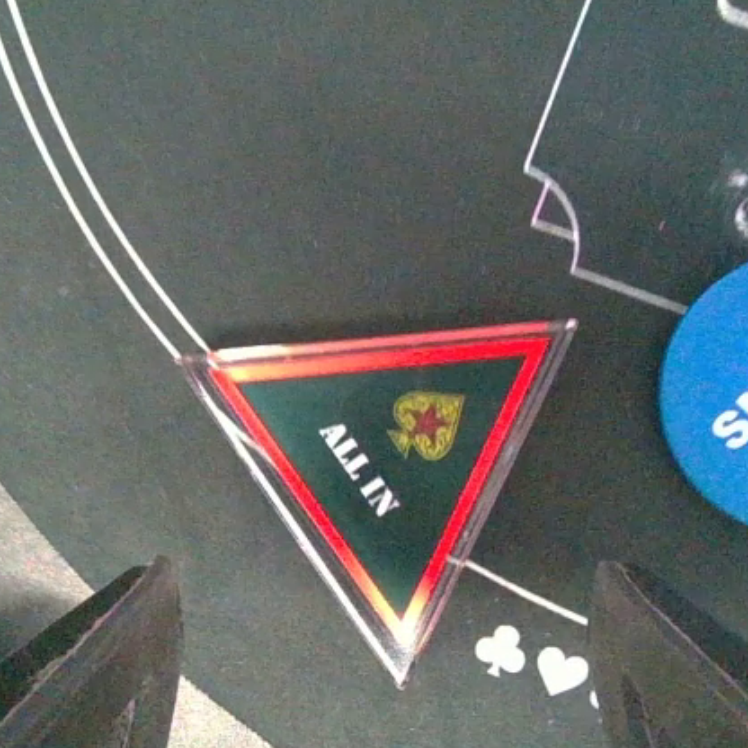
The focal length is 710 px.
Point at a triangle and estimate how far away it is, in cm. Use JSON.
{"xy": [378, 443], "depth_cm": 13.0}
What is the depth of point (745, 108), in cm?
12.0
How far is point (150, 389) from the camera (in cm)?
13.6
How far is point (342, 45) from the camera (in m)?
0.128
